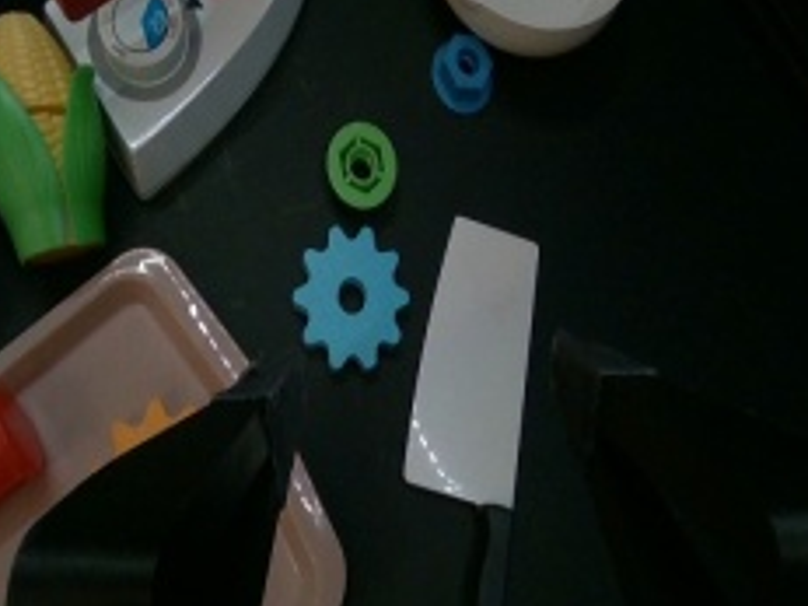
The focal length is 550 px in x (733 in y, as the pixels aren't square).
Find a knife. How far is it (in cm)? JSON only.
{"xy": [480, 418], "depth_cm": 25.5}
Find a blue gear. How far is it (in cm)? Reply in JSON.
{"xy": [358, 292], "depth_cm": 25.8}
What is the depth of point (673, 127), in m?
0.317
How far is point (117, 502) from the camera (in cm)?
8.1
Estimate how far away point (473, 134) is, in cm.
29.2
